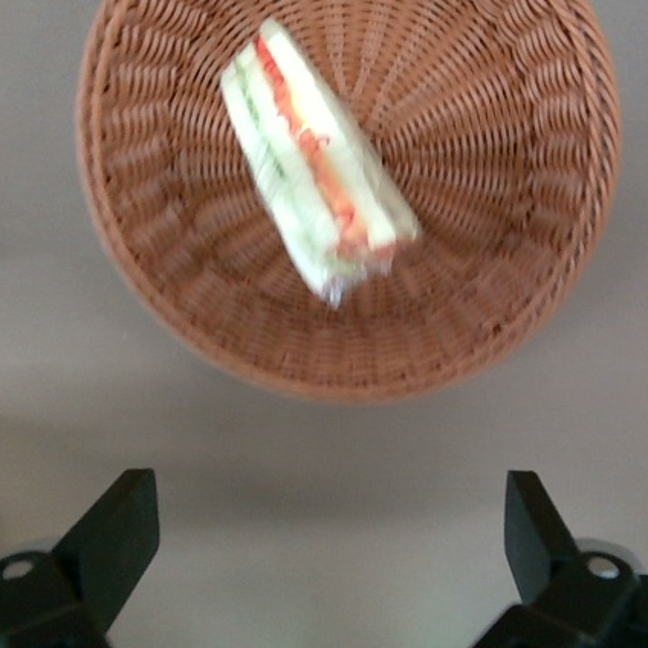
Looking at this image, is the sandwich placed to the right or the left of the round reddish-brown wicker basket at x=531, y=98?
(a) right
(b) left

(b)

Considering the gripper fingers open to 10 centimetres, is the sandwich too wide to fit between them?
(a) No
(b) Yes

(a)

